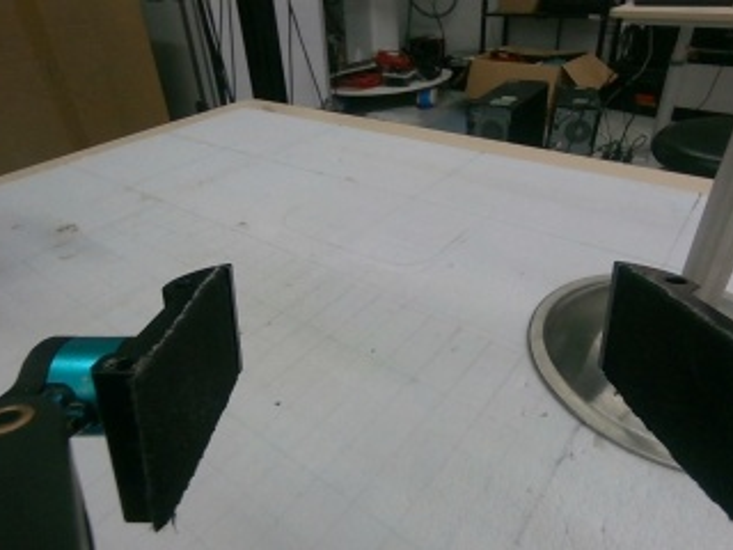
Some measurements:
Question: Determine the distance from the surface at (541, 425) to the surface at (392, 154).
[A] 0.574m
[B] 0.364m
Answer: B

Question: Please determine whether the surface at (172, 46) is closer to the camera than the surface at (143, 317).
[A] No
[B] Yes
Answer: A

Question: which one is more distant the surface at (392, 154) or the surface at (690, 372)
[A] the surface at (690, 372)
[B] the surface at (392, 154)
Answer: B

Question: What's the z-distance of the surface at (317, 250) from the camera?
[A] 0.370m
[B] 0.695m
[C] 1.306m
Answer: A

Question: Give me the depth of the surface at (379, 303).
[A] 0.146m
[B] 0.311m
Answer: B

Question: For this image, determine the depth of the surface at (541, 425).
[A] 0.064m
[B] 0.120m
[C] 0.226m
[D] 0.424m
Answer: C

